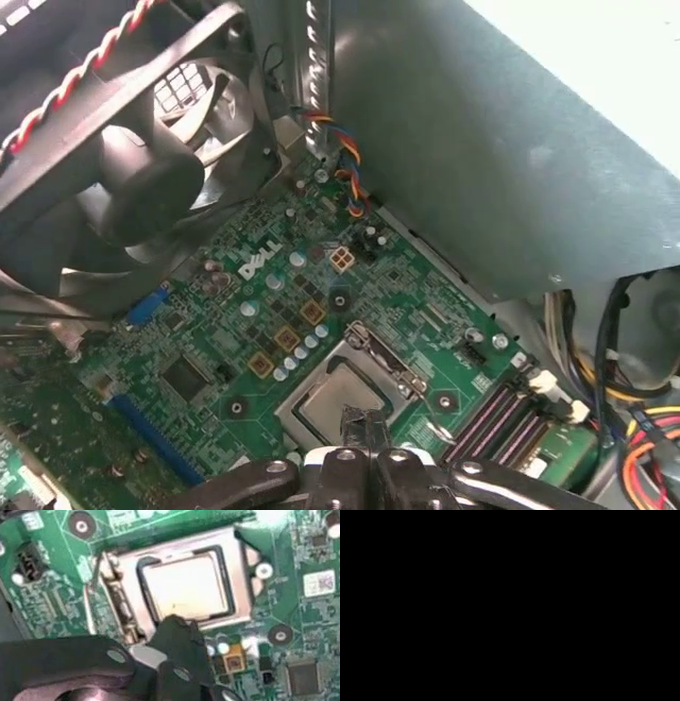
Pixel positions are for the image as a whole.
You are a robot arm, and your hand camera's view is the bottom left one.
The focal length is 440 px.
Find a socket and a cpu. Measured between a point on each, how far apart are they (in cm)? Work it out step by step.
Socket: at (228, 543), depth ≈ 18.5 cm
Cpu: at (186, 587), depth ≈ 19.7 cm
Offset in the image plane ≈ 2.3 cm
Depth offset = 19.7 − 18.5 = 1.2 cm
Straight-line distance = √(offset in the image plane² + depth offset²) = √(2.3² + 1.2²) = 2.6 cm
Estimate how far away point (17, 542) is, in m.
0.202
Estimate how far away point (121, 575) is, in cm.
20.3
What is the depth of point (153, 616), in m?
0.211
